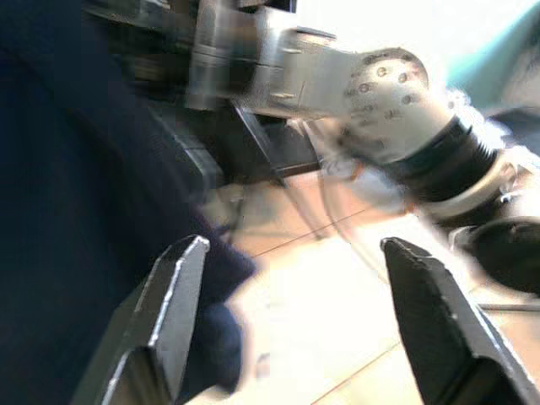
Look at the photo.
camera-nearest of the spot at pixel 310,49 and the spot at pixel 433,186: The spot at pixel 310,49
camera-nearest of the spot at pixel 420,118 and the spot at pixel 443,375: The spot at pixel 443,375
depth reading for the spot at pixel 379,94: 188 millimetres
depth at the spot at pixel 374,92: 188 millimetres
range to the spot at pixel 522,161: 213 millimetres
